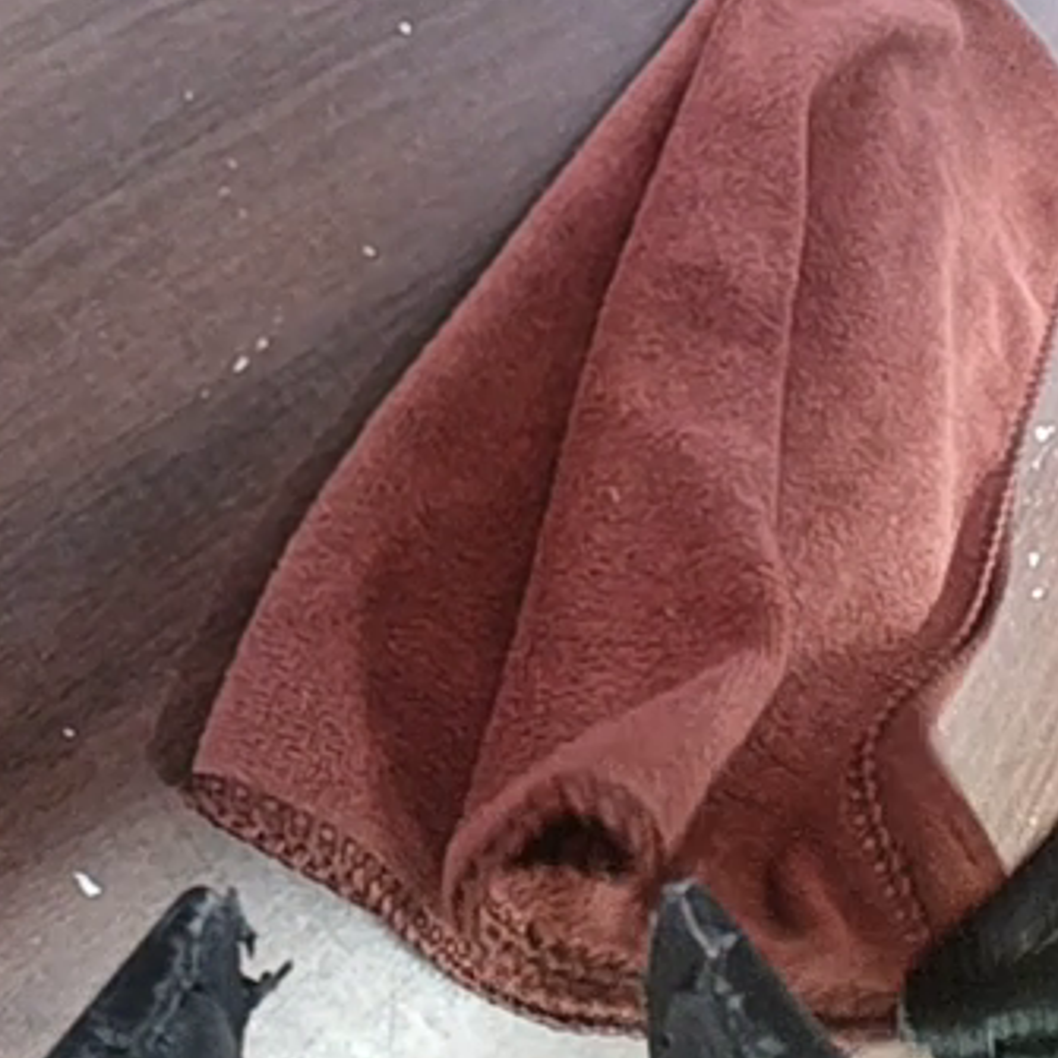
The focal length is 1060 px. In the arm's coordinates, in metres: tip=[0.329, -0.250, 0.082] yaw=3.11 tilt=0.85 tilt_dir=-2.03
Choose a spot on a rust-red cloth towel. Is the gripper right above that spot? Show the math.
Rust-red cloth towel: pixel (756, 424)
Going straight down, the gripper lands at: (250, 862)
Error right in the picture ≈ 0.087 m
Error up in the picture ≈ 0.077 m
Picture right, in the arm's axes = (cos(yaw), sin(yaw)) = (cos(3.11), sin(3.11)) = (-1.000, 0.032)
Picture up, in the arm's axes = (-sin(yaw), cos(yaw)) = (-0.032, -1.000)
Move = error right * picture right + error up * picture up = 0.087 * (-1.000, 0.032) + 0.077 * (-0.032, -1.000) = (-0.089, -0.074) m
Target = tip + move = (0.329, -0.250) + (-0.089, -0.074) = (0.240, -0.324) m
Length of the move = sqrt((-0.089)^2 + (-0.074)^2) = 0.116 m
Lined up (within 0.02 m)? 0.116 >= 0.02, so no
